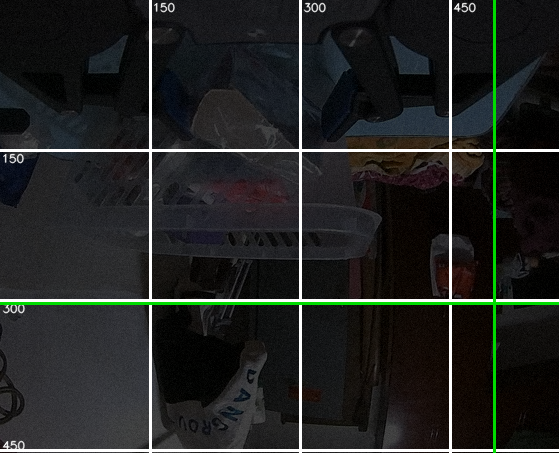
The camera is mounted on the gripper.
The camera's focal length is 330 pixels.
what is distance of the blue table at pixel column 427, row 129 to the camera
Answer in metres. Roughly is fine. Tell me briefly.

Roughly 0.3 m.

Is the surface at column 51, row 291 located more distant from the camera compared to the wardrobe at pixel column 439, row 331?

No.

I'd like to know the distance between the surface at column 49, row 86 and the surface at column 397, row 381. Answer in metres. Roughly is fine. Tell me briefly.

Estimated: 2.4 m.

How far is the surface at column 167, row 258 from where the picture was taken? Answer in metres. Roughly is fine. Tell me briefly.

Roughly 1.4 m from the viewpoint.

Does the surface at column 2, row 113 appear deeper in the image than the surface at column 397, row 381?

No.

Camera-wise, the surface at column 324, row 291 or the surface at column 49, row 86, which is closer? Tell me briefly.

It looks like the surface at column 49, row 86 is nearer.

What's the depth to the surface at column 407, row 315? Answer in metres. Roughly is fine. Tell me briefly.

The camera is 2.1 m from the surface at column 407, row 315.

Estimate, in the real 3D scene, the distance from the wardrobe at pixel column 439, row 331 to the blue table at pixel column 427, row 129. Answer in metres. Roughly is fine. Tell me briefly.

Somewhere around 2.1 m.

